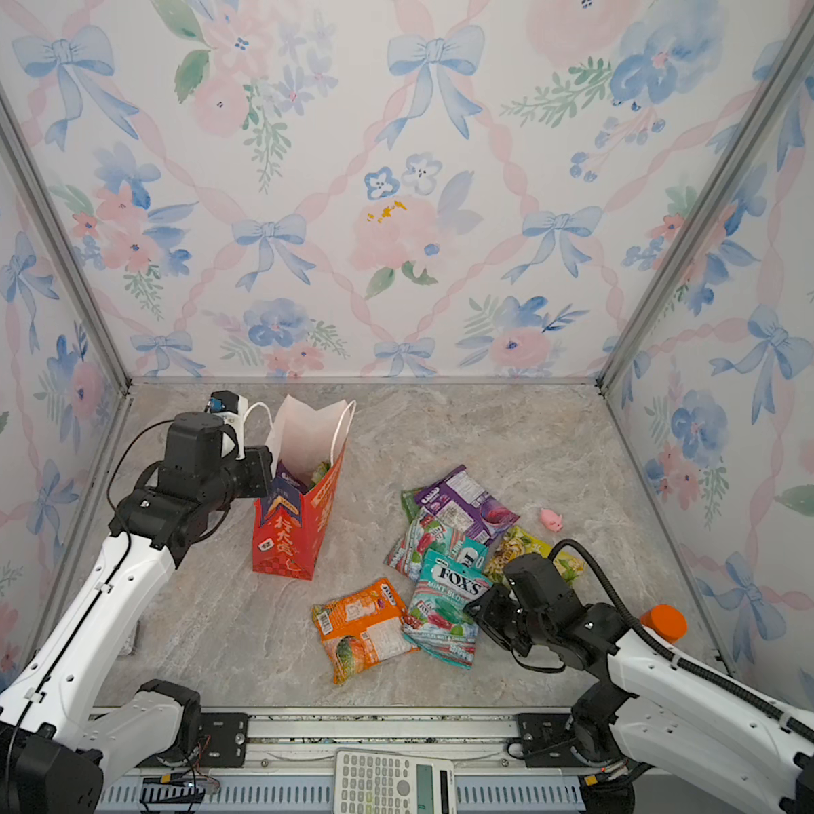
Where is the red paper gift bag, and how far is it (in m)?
(304, 445), 0.910 m
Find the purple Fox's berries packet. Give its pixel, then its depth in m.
(287, 492), 0.751 m
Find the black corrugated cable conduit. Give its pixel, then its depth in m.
(719, 686), 0.503 m
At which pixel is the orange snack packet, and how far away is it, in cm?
(370, 625), 84.2 cm
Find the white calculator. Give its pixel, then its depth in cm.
(367, 783), 71.1 cm
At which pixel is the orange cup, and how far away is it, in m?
(667, 621), 0.766 m
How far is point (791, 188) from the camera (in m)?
0.775
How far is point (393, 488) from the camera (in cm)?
104.1
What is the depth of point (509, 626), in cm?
73.7
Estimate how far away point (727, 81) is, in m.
0.786
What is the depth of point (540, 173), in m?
0.902
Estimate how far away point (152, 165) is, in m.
0.886
